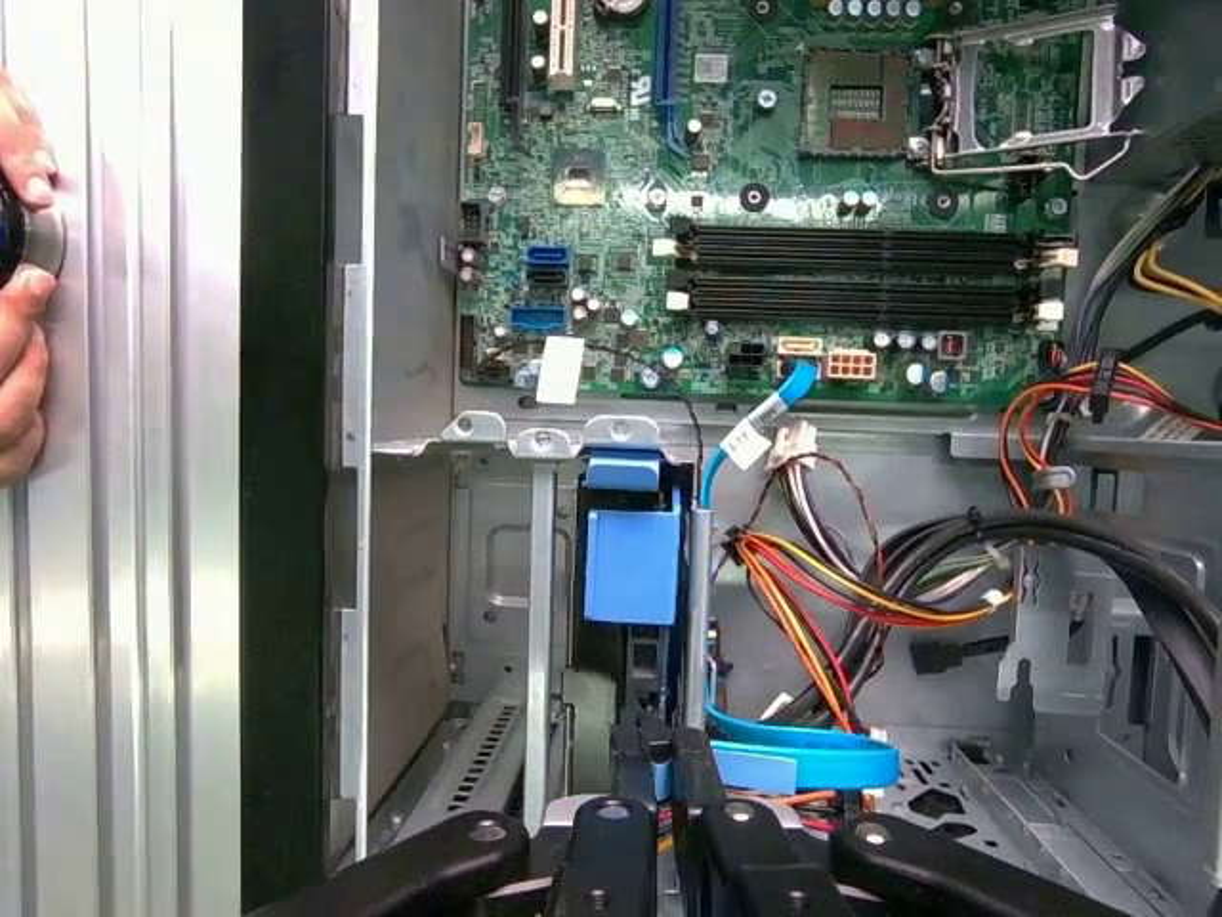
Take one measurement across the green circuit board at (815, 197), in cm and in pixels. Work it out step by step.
Physical size ≈ 24.3 cm
Edges: (461, 187), (1069, 205)
Size in pixels = √((1069 − 461)² + (205 − 187)²) = 608 px
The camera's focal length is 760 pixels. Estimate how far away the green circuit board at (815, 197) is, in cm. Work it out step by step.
Depth = focal length × physical size / size in pixels = 760 × 24.3 / 608 = 30.4 cm
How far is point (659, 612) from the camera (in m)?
0.17
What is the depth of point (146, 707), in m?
0.35
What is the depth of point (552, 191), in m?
0.31
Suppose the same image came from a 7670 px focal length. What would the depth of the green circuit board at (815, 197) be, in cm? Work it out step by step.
Depth = focal length × physical size / size in pixels = 7670 × 24.3 / 608 = 306.5 cm
